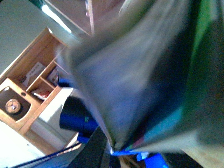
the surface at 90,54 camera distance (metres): 0.10
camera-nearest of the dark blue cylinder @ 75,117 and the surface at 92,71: surface at 92,71
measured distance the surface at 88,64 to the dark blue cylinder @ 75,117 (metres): 0.12
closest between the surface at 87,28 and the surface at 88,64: surface at 88,64
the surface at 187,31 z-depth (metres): 0.10
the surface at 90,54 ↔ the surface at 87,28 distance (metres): 0.62
